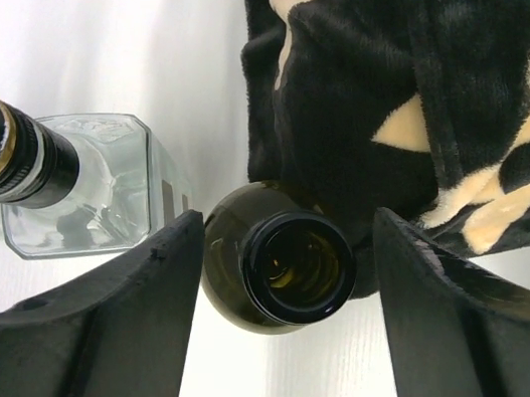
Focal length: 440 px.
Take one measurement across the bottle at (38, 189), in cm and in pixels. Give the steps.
Physical size ≈ 6.4 cm
Edges: (27, 258), (51, 116)
Apparent size = √((51 - 27)² + (258 - 116)²) = 144 px
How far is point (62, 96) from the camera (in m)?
0.397
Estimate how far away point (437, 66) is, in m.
0.208
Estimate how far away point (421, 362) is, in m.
0.096
